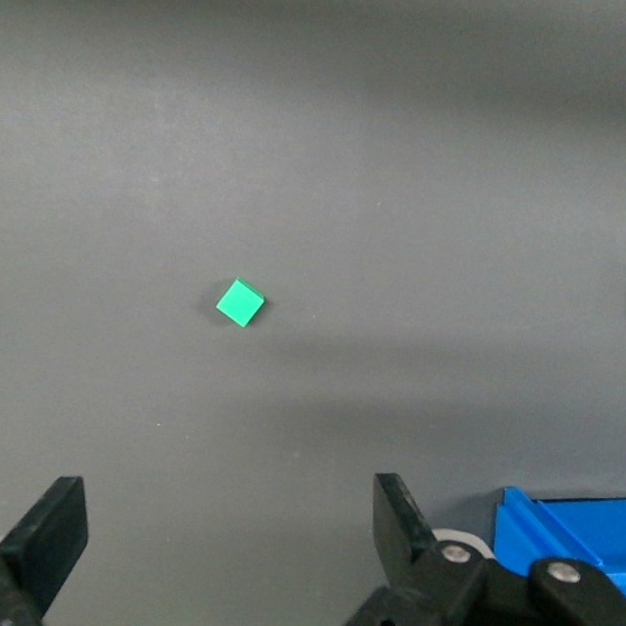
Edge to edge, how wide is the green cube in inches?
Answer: 1.6 in
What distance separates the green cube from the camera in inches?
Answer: 21.0 in
